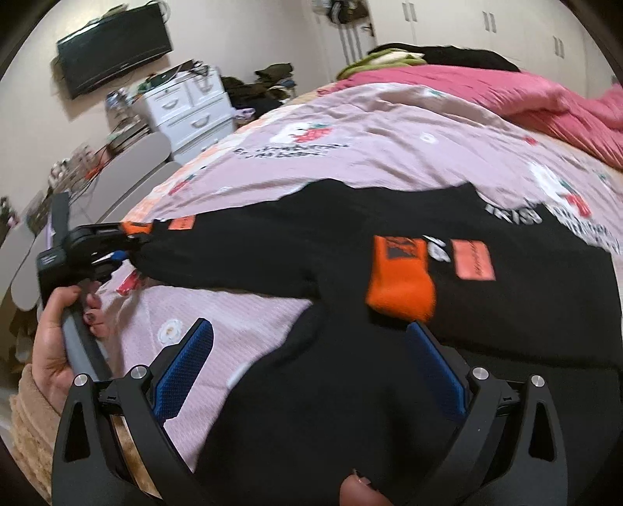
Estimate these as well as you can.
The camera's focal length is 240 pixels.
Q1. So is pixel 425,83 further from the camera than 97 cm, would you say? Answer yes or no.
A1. no

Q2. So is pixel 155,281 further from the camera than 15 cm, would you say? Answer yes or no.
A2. yes

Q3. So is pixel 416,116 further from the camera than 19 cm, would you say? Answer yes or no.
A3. yes

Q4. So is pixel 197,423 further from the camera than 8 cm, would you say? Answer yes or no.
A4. yes

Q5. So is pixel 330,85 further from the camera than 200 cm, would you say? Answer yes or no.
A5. no

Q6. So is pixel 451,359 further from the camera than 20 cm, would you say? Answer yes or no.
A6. no

